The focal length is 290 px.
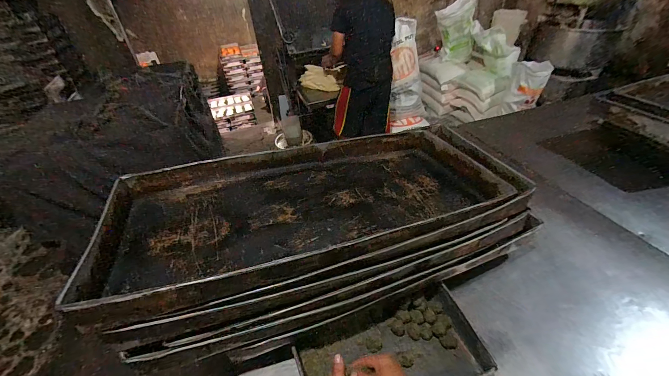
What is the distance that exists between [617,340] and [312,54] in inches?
82.19

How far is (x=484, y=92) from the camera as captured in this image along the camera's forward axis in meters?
2.537

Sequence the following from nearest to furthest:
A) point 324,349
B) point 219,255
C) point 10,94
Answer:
point 219,255
point 324,349
point 10,94

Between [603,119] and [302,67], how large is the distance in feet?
5.831

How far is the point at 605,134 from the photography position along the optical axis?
1062mm

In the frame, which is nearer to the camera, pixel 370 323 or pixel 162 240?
pixel 162 240

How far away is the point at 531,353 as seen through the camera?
1.939ft

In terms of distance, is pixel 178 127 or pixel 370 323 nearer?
pixel 370 323

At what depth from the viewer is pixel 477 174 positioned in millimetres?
690

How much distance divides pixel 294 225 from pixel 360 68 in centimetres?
167.9

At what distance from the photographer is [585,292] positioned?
2.206ft

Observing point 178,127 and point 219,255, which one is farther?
point 178,127

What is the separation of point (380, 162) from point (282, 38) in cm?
168.1

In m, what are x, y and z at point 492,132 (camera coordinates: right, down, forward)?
(0.714, -0.251, 1.295)

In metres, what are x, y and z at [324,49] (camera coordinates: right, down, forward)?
(-0.071, -0.971, 2.011)

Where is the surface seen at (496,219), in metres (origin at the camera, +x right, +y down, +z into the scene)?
(0.345, 0.067, 0.611)

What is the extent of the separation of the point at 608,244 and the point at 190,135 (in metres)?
1.886

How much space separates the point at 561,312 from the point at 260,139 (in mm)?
2656

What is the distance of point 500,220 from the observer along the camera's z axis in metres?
0.619

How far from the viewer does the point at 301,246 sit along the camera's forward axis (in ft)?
1.767

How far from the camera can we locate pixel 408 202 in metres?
0.667

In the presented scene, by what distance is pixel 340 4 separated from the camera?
1840 millimetres

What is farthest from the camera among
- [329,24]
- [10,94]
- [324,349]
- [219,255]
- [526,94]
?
[526,94]
